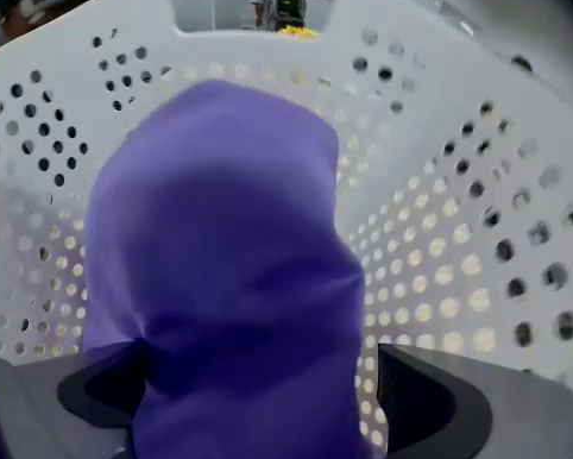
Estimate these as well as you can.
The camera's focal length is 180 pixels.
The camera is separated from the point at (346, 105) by 532mm.
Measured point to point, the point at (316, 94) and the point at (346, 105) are 100mm apart.
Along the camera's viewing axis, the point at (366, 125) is 520mm out.
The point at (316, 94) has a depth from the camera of 536mm.
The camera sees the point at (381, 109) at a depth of 562mm.
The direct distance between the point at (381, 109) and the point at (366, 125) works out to 135mm.
